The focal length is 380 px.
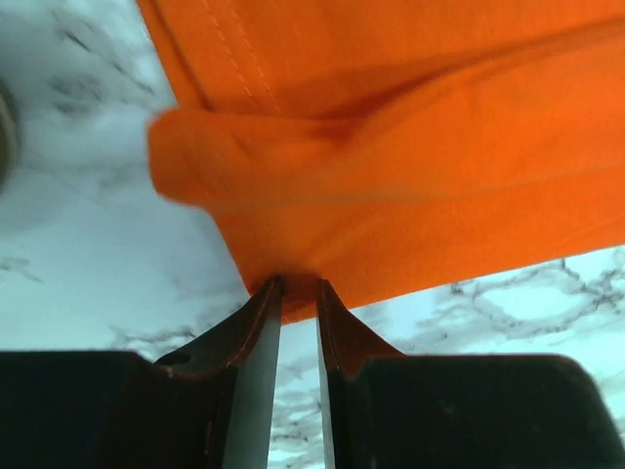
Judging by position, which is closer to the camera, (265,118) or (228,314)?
(265,118)

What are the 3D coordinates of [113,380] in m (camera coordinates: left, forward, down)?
(0.018, 0.034, 0.013)

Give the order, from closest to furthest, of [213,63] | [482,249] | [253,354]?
[253,354], [213,63], [482,249]

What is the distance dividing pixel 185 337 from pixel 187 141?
0.283 ft

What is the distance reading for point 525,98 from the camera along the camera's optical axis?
0.417 feet

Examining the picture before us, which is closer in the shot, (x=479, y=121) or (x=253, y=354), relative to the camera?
(x=253, y=354)

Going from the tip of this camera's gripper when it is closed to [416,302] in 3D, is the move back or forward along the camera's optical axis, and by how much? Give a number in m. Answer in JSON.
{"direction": "forward", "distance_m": 0.019}

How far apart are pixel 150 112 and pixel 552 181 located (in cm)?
14.5

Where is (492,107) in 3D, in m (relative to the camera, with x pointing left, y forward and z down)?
(-0.060, 0.128, -0.044)

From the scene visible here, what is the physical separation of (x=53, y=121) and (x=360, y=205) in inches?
4.07

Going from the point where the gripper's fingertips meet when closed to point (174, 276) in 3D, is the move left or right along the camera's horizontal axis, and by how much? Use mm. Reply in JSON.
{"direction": "left", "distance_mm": 48}

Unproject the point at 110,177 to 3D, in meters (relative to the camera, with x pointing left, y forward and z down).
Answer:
(0.068, 0.127, -0.021)

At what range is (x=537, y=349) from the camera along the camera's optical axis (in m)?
0.192

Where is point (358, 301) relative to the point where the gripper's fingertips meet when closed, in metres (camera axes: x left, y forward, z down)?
(-0.025, 0.014, 0.008)

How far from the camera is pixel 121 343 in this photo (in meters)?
0.162

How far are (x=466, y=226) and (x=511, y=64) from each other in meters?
0.058

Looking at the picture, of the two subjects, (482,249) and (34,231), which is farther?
(482,249)

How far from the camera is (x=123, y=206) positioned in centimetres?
13.3

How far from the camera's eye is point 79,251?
139 millimetres

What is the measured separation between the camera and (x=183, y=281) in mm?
150

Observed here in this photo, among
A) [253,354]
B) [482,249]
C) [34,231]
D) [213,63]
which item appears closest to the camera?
[253,354]

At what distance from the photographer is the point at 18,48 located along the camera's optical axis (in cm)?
10.6

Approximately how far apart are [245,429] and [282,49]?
0.102m

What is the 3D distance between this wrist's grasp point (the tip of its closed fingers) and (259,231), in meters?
0.027

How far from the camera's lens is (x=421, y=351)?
0.603ft

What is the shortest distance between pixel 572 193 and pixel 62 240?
0.193 m

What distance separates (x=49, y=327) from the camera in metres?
0.154
